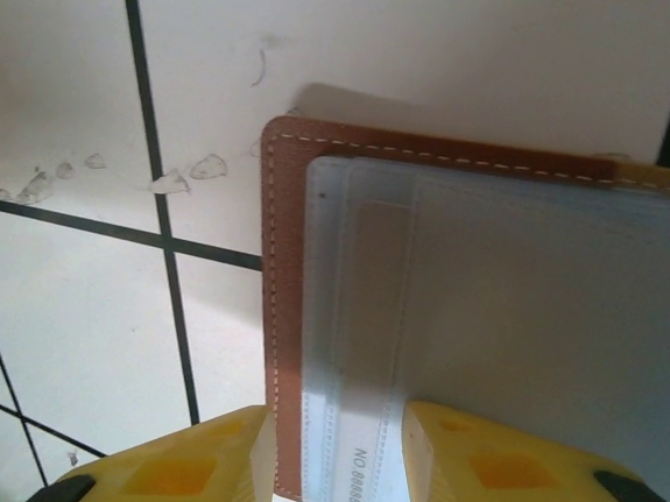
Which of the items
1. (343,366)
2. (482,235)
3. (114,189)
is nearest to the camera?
(482,235)

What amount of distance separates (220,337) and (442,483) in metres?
0.074

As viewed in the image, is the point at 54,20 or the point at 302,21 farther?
the point at 54,20

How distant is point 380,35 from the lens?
77mm

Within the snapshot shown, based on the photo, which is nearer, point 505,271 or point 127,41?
point 505,271

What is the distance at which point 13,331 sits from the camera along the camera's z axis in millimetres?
169

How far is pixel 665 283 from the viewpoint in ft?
0.218

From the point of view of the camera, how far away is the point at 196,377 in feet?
0.436

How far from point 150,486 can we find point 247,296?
51mm

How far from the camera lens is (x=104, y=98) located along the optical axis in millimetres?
107

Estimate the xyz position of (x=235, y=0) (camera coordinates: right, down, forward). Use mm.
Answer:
(-18, -46, 85)

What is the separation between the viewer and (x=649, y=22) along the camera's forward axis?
62mm

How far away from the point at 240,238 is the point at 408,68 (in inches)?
2.07

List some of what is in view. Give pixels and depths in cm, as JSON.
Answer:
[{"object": "pale strip", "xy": [360, 359], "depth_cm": 9.3}]

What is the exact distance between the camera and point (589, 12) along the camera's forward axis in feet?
0.212

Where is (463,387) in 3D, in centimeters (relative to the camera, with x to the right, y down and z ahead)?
(2.4, 2.5, 8.6)

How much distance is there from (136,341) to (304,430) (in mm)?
61

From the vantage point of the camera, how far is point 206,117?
0.320ft
